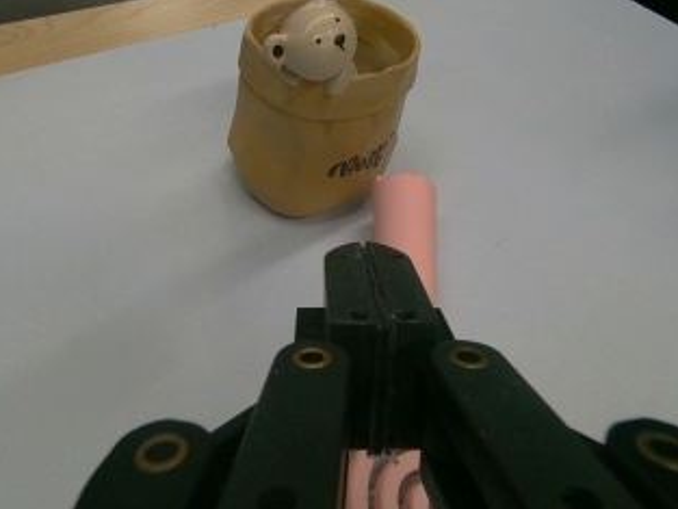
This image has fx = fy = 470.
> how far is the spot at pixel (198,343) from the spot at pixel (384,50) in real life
about 16.0 centimeters
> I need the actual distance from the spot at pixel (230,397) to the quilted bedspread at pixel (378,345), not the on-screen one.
no quilted bedspread in view
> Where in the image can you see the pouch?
(321,115)
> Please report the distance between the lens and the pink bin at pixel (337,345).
pink bin not visible
